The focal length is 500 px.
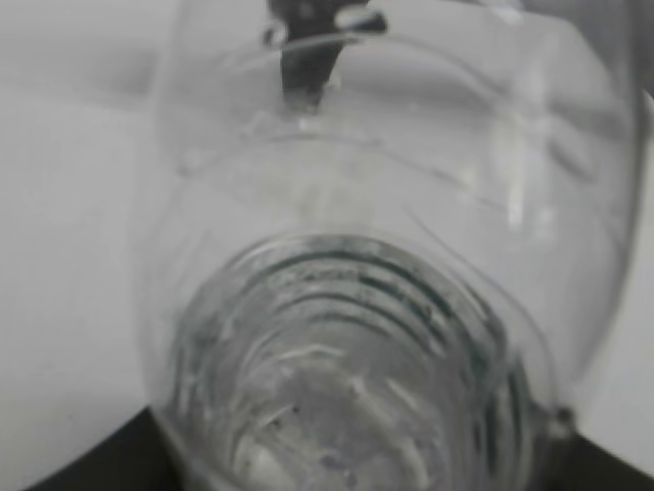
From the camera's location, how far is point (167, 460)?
7.3 centimetres

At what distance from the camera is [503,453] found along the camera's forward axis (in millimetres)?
74

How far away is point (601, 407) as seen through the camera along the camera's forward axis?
154mm

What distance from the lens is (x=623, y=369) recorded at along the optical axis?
6.49 inches

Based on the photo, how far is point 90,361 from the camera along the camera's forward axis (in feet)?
0.46

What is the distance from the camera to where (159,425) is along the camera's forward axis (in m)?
0.08

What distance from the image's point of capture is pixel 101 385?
13.5 centimetres

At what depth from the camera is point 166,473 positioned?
0.07 metres

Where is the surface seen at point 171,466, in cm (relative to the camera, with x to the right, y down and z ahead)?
(-2.2, 3.3, 7.1)

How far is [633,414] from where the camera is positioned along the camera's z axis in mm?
153
